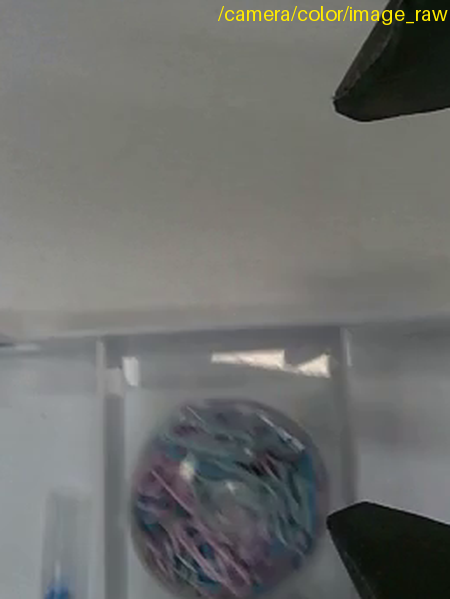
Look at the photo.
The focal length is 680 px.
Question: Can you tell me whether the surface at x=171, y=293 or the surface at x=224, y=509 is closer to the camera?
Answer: the surface at x=224, y=509

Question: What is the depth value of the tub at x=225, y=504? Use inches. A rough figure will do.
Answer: about 8 inches

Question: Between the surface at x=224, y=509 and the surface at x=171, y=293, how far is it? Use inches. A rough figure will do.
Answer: about 4 inches

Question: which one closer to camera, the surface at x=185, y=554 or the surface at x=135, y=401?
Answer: the surface at x=185, y=554

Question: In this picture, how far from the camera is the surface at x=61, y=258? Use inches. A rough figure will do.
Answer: about 11 inches

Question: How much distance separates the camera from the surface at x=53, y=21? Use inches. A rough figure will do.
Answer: about 12 inches

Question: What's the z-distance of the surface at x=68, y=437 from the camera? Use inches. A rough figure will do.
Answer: about 10 inches

